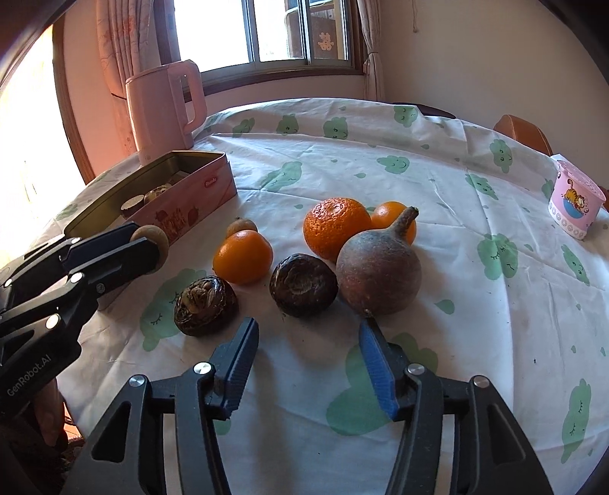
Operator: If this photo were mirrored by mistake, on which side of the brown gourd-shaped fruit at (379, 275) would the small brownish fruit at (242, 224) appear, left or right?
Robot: right
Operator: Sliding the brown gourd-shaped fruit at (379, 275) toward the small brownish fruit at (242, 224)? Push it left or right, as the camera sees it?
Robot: left
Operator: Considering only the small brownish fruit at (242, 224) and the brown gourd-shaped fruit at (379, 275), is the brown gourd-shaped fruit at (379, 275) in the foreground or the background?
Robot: the foreground
